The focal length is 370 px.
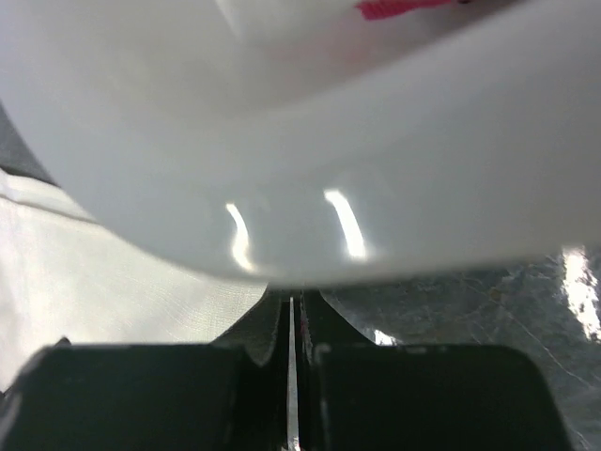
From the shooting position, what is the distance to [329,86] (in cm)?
13.9

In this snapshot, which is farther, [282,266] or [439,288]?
[282,266]

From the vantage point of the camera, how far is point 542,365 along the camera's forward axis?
0.382 ft

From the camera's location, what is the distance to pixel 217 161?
16.8cm

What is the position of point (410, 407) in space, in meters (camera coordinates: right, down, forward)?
(0.009, 0.015, 0.031)

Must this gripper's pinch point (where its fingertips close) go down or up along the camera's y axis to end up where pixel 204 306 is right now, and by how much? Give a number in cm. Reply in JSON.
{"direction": "down", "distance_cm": 2.0}

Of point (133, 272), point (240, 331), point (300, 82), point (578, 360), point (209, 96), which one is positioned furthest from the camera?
point (133, 272)

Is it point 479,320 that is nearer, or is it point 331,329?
point 331,329

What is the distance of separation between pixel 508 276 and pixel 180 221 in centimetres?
14.5

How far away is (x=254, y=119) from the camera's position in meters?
0.156

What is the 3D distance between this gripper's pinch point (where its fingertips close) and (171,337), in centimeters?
9.7

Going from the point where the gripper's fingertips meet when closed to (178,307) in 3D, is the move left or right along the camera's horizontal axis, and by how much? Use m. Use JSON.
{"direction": "left", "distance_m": 0.062}

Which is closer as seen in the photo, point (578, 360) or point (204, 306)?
point (578, 360)

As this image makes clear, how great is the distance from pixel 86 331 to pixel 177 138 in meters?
0.157

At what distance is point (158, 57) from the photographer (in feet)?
0.573

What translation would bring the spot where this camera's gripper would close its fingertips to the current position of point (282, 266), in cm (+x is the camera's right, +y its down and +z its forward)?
(-0.5, -0.3, 1.2)

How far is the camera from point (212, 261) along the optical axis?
18.2 cm

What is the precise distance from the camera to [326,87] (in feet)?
0.456

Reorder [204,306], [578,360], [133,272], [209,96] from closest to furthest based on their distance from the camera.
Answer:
[578,360]
[209,96]
[204,306]
[133,272]

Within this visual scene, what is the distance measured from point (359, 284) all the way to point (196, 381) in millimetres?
115

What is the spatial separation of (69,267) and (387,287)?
21.2 centimetres

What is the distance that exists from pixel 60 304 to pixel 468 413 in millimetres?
292

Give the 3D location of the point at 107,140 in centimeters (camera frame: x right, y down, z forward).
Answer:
(-10.7, -4.8, 20.3)

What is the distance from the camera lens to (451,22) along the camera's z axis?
11.4 cm

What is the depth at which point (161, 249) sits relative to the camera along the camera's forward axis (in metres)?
0.198

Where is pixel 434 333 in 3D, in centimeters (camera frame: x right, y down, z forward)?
(4.9, 3.8, 13.2)

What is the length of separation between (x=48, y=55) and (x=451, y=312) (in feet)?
0.834
